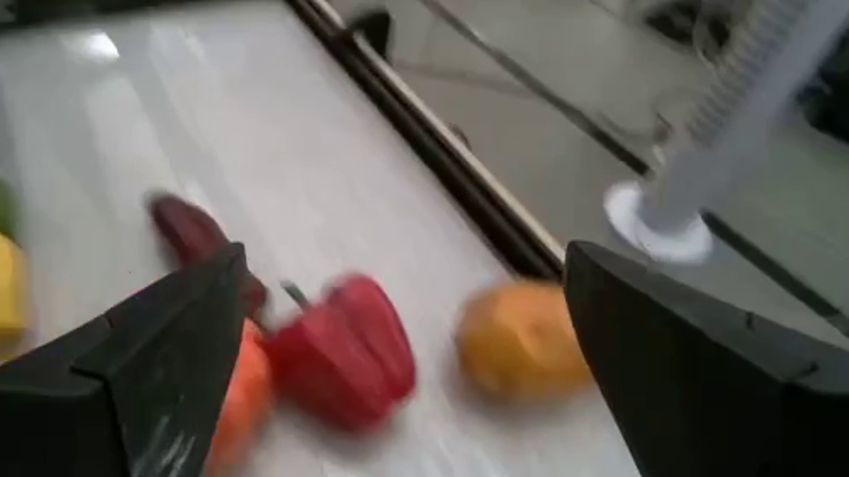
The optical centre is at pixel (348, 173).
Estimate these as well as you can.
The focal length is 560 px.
Find the displacement vector from the gripper fingertips to the red pepper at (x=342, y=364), in centimeters, with components along the camera axes, x right, y down, z forward. Answer: [-1.5, 7.4, 16.0]
